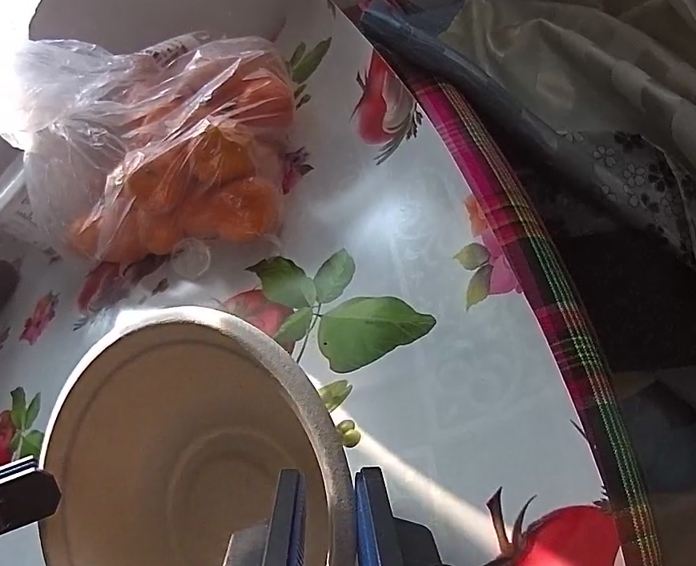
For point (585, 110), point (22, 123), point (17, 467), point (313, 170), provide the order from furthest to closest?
1. point (585, 110)
2. point (313, 170)
3. point (22, 123)
4. point (17, 467)

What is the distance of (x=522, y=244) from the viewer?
181 mm

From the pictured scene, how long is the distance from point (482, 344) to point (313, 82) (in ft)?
0.822

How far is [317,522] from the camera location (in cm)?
14.2

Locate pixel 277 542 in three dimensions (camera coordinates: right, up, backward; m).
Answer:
(-0.013, -0.048, -0.082)

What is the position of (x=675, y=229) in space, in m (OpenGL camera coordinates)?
(0.246, 0.049, -0.312)

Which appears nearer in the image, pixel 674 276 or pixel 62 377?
pixel 62 377

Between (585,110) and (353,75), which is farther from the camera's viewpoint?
(585,110)

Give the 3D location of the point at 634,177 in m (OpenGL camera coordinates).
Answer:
(0.218, 0.087, -0.326)

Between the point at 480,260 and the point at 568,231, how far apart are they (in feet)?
0.777

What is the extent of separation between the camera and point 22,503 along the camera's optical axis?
0.133 meters

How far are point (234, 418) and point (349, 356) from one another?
54 mm

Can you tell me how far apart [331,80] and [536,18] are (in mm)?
218

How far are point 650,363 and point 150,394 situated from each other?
0.397 m

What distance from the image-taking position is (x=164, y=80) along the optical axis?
0.291m

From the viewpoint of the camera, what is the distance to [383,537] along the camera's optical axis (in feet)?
0.279

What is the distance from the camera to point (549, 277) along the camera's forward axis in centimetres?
17.5

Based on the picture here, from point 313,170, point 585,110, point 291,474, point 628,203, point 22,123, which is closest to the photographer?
point 291,474

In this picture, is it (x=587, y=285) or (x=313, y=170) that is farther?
(x=587, y=285)

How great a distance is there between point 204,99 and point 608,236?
306 millimetres

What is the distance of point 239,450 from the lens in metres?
0.170

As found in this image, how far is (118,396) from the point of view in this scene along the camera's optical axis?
0.555 ft

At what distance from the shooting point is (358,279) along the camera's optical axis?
22.1 centimetres
